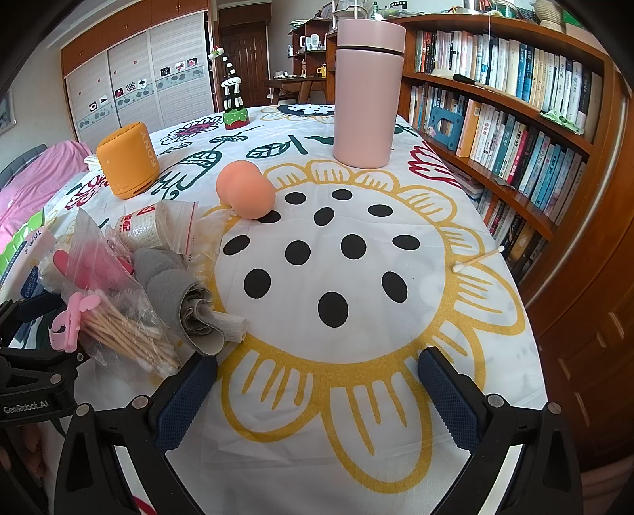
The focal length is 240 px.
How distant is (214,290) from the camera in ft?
0.45

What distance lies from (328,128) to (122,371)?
37.7 centimetres

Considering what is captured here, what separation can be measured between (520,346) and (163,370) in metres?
0.20

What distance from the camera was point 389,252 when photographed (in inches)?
6.00

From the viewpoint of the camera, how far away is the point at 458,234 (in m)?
0.17

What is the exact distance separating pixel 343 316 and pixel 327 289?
0.02 m

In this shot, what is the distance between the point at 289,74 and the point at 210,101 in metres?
1.39

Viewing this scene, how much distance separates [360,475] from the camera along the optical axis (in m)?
0.08

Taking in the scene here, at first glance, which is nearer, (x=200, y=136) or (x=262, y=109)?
(x=200, y=136)

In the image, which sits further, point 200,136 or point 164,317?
point 200,136

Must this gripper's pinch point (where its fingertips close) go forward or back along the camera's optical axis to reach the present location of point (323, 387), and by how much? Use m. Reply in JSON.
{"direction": "back", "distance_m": 0.027}

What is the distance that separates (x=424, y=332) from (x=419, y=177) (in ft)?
0.58

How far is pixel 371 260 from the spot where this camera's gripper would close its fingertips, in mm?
60

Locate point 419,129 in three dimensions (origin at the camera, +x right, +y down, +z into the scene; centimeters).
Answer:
(41.2, -61.5, 80.4)

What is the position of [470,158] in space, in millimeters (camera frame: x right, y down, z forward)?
(500, -399, 618)

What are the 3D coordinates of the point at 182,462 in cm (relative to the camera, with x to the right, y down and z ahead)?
(-6.3, 8.4, 7.6)

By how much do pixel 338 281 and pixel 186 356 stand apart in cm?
9.4

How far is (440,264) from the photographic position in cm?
14.6

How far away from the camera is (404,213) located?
7.06 inches

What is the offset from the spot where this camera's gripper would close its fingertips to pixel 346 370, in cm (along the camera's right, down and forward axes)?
(1.2, 0.5, -2.2)

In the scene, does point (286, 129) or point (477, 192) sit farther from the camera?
point (477, 192)

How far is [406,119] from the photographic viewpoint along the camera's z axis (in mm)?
835

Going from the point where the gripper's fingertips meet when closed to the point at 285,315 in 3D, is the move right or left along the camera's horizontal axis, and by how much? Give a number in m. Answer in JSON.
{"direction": "left", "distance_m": 0.018}

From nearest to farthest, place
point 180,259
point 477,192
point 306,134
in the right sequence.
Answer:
point 180,259
point 306,134
point 477,192

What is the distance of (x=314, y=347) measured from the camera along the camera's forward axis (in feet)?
0.38

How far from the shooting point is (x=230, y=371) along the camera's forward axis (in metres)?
0.11

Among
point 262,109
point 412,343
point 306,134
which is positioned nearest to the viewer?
point 412,343
